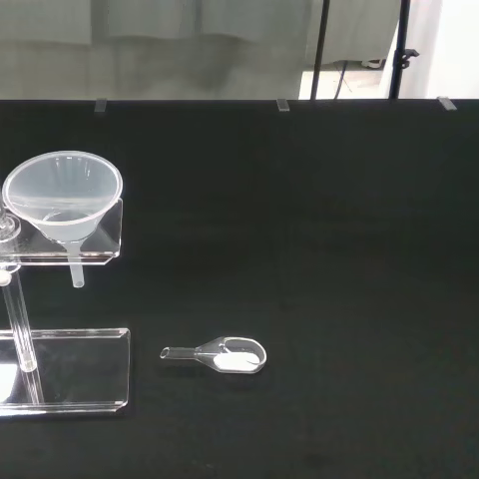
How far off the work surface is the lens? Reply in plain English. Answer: It's 49.3 cm up.
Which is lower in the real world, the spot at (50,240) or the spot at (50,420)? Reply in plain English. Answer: It's the spot at (50,420).
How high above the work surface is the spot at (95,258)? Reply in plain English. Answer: It's 18.1 cm up.
